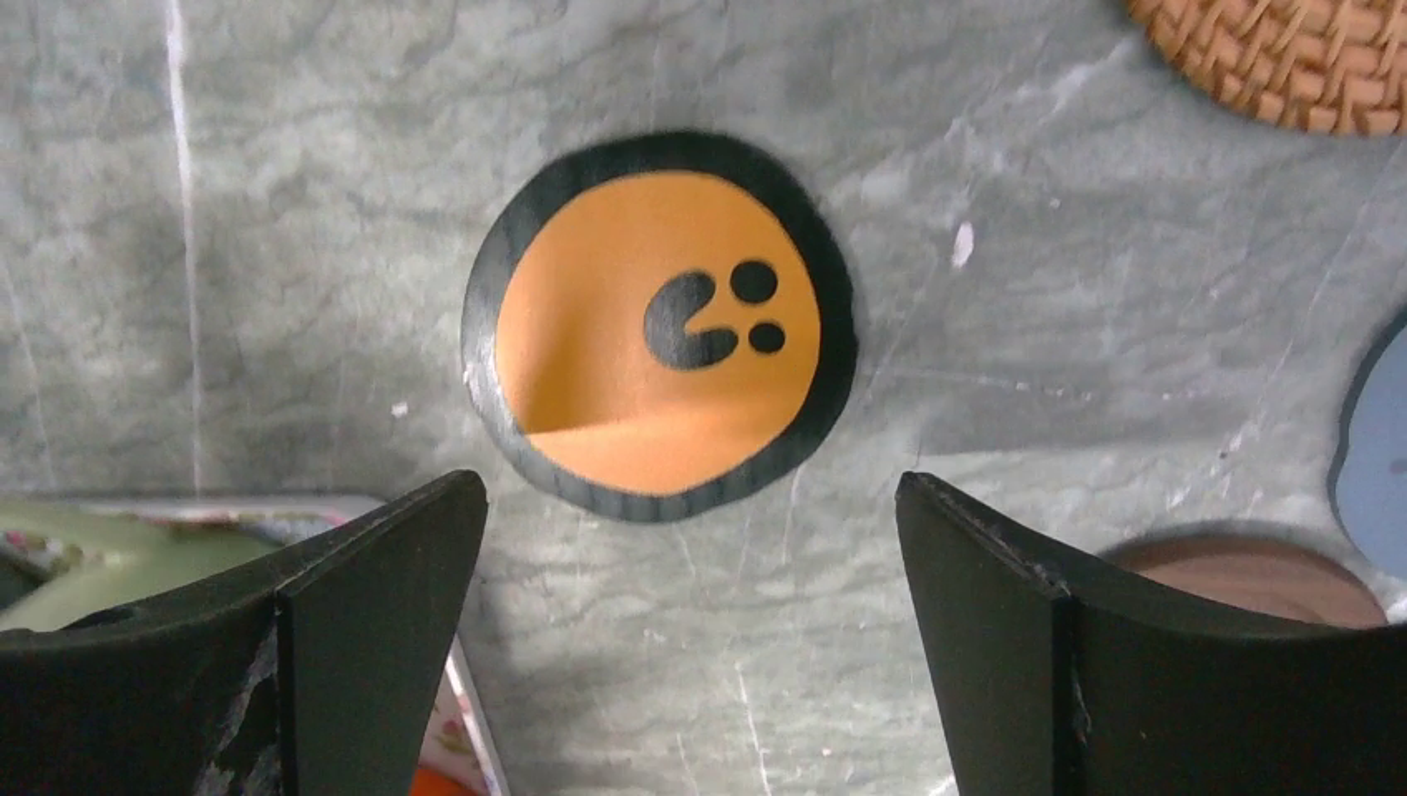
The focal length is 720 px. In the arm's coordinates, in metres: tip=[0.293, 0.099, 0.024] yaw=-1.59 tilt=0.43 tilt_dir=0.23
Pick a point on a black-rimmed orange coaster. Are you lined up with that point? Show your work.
Black-rimmed orange coaster: at (661, 344)
Spot straight below the gripper: (699, 446)
Error right in the image: about -0.007 m
Error up in the image: about 0.025 m
Image right, in the arm's axes = (cos(yaw), sin(yaw)) = (cos(-1.59), sin(-1.59)) = (-0.019, -1.000)
Image up, in the arm's axes = (-sin(yaw), cos(yaw)) = (1.000, -0.019)
Move = error right * image right + error up * image up = -0.007 * (-0.019, -1.000) + 0.025 * (1.000, -0.019) = (0.025, 0.007) m
Target = tip + move = (0.293, 0.099) + (0.025, 0.007) = (0.318, 0.106) m
Length of the move = sqrt(0.025^2 + 0.007^2) = 0.026 m
Lined up (within 0.02 m)? 0.026 >= 0.02, so no
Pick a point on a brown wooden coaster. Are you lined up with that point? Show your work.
Brown wooden coaster: at (1263, 576)
Spot straight below the gripper: (699, 446)
Error right in the image: about 0.129 m
Error up in the image: about -0.026 m
Image right, in the arm's axes = (cos(yaw), sin(yaw)) = (cos(-1.59), sin(-1.59)) = (-0.019, -1.000)
Image up, in the arm's axes = (-sin(yaw), cos(yaw)) = (1.000, -0.019)
Move = error right * image right + error up * image up = 0.129 * (-0.019, -1.000) + (-0.026) * (1.000, -0.019) = (-0.028, -0.129) m
Target = tip + move = (0.293, 0.099) + (-0.028, -0.129) = (0.265, -0.030) m
Length of the move = sqrt((-0.028)^2 + (-0.129)^2) = 0.132 m
Lined up (within 0.02 m)? 0.132 >= 0.02, so no
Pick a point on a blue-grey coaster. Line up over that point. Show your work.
Blue-grey coaster: at (1369, 463)
Spot straight below the gripper: (699, 446)
Error right in the image: about 0.144 m
Error up in the image: about 0.003 m
Image right, in the arm's axes = (cos(yaw), sin(yaw)) = (cos(-1.59), sin(-1.59)) = (-0.019, -1.000)
Image up, in the arm's axes = (-sin(yaw), cos(yaw)) = (1.000, -0.019)
Move = error right * image right + error up * image up = 0.144 * (-0.019, -1.000) + 0.003 * (1.000, -0.019) = (0.000, -0.144) m
Target = tip + move = (0.293, 0.099) + (0.000, -0.144) = (0.293, -0.045) m
Length of the move = sqrt(0.000^2 + (-0.144)^2) = 0.144 m
Already lined up (within 0.02 m)? 0.144 >= 0.02, so no
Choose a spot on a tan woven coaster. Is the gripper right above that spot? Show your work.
Tan woven coaster: at (1296, 62)
Spot straight below the gripper: (699, 446)
Error right in the image: about 0.099 m
Error up in the image: about 0.080 m
Image right, in the arm's axes = (cos(yaw), sin(yaw)) = (cos(-1.59), sin(-1.59)) = (-0.019, -1.000)
Image up, in the arm's axes = (-sin(yaw), cos(yaw)) = (1.000, -0.019)
Move = error right * image right + error up * image up = 0.099 * (-0.019, -1.000) + 0.080 * (1.000, -0.019) = (0.078, -0.101) m
Target = tip + move = (0.293, 0.099) + (0.078, -0.101) = (0.371, -0.002) m
Length of the move = sqrt(0.078^2 + (-0.101)^2) = 0.128 m
Lined up (within 0.02 m)? 0.128 >= 0.02, so no
